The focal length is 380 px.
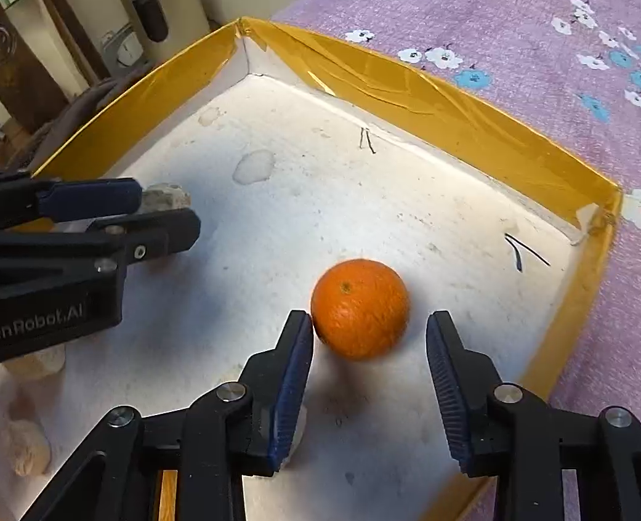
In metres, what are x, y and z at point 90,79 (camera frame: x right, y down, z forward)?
(-1.141, -0.818, 1.419)

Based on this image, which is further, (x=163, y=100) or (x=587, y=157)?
(x=163, y=100)

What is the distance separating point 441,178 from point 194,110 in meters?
0.155

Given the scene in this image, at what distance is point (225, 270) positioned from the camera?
16.3 cm

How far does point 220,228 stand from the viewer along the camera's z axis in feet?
0.571

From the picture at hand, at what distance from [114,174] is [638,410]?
11.34 inches

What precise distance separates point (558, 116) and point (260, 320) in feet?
0.645

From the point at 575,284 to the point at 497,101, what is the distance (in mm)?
132

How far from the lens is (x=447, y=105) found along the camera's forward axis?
14.7 cm

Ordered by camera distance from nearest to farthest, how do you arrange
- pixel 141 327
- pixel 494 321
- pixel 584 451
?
pixel 584 451, pixel 494 321, pixel 141 327

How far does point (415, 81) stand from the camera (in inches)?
5.93

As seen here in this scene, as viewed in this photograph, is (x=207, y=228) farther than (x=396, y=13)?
No

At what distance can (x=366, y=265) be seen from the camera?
0.126 m

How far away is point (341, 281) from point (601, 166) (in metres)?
0.155

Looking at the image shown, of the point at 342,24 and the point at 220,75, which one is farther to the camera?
the point at 342,24

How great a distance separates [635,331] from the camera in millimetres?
117

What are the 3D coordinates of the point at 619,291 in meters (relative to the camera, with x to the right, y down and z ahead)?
(0.129, 0.017, 0.127)

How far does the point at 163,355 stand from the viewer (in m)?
0.150

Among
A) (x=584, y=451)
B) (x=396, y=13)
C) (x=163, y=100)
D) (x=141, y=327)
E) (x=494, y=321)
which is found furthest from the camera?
(x=396, y=13)

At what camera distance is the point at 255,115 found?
0.674ft

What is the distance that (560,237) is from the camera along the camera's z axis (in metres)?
0.144

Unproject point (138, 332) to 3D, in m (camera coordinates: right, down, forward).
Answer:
(-0.083, 0.034, 0.156)

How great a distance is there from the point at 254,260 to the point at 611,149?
0.657 ft
